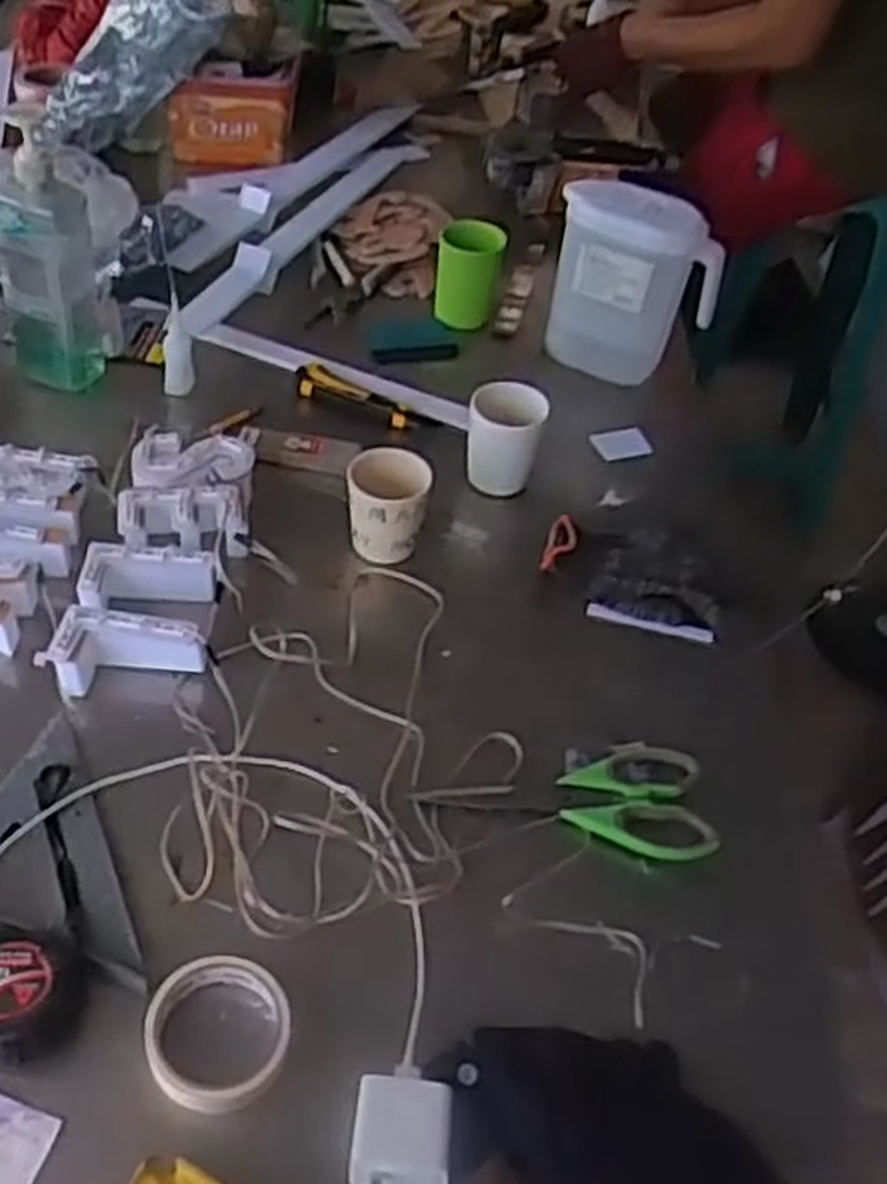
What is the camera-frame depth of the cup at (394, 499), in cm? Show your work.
Edge pixels: (389, 446), (389, 566)
Physical size parallel to the image plane ≈ 10.8 cm
Apparent size = 566 - 446 = 120 px
Focal length ≈ 1100 px
Depth = focal length * physical size / apparent size = 1100 * 10.8 / 120 = 99.0 cm
